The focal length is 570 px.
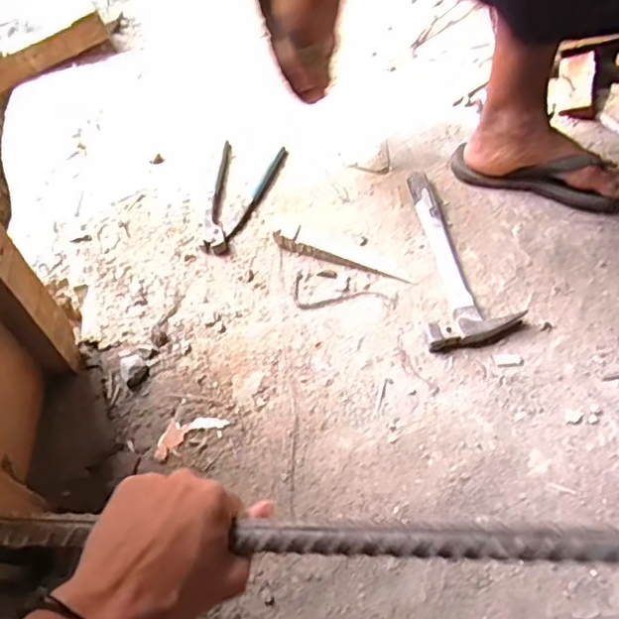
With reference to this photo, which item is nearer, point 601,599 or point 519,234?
point 601,599

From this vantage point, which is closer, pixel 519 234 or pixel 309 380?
pixel 309 380

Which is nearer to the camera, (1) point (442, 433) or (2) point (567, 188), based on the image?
(1) point (442, 433)

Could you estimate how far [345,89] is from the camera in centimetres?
100.8

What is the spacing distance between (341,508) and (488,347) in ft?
0.92

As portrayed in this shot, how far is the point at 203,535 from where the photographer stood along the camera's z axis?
0.35 metres

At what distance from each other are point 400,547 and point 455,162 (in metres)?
0.67

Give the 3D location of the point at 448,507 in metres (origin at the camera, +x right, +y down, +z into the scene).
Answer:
(0.151, 0.214, 0.616)

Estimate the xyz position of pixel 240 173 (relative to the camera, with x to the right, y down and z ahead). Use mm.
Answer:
(-110, -217, 906)

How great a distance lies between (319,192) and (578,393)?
1.488ft

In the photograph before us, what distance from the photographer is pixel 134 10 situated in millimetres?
1186

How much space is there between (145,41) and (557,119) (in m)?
0.78

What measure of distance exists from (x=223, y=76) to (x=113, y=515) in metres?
0.88

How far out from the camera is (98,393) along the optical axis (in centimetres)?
70.5

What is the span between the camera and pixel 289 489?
62.7cm

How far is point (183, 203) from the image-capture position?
2.882 feet

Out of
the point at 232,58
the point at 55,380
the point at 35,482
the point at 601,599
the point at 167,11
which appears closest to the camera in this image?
the point at 601,599

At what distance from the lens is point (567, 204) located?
0.82m

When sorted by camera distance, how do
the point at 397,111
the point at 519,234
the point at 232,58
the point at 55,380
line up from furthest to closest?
the point at 232,58 > the point at 397,111 > the point at 519,234 > the point at 55,380

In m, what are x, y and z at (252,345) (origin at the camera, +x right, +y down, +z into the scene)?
(-0.073, 0.046, 0.729)

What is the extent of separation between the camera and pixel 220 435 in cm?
66.4

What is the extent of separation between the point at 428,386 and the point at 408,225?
0.835 ft

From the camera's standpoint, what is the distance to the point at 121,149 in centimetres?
93.4
